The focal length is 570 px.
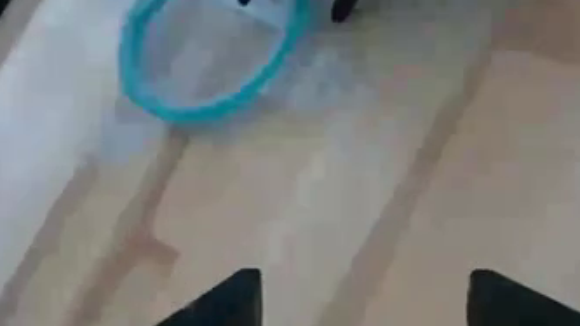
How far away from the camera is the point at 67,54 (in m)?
0.324

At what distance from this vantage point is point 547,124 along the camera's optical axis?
207 millimetres

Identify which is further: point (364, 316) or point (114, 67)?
point (114, 67)

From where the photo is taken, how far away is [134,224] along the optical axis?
26.0 cm

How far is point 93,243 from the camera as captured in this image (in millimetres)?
264

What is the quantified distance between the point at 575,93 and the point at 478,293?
141 mm

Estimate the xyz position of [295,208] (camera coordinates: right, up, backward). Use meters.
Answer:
(0.002, -0.019, -0.231)

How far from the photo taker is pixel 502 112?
0.707 ft

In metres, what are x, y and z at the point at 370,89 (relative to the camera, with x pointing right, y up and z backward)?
(0.034, 0.031, -0.241)

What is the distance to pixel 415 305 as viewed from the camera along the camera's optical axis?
19.8 centimetres

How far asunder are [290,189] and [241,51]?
7.8cm

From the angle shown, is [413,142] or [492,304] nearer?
[492,304]

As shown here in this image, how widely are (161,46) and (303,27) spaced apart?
7.8cm

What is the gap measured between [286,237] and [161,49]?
128mm

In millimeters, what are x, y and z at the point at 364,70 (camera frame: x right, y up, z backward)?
(33, 39, -246)

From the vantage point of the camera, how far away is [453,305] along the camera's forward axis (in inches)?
7.60

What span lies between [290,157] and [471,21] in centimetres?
9.4

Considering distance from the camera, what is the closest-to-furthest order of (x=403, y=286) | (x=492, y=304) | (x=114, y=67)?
1. (x=492, y=304)
2. (x=403, y=286)
3. (x=114, y=67)

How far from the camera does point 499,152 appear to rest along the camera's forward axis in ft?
0.688

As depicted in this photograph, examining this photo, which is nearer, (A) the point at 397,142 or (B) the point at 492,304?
(B) the point at 492,304

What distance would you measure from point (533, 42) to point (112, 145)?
19.8 cm

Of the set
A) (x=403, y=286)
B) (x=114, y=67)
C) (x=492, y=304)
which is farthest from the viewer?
(x=114, y=67)

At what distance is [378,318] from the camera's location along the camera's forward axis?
20.1 cm
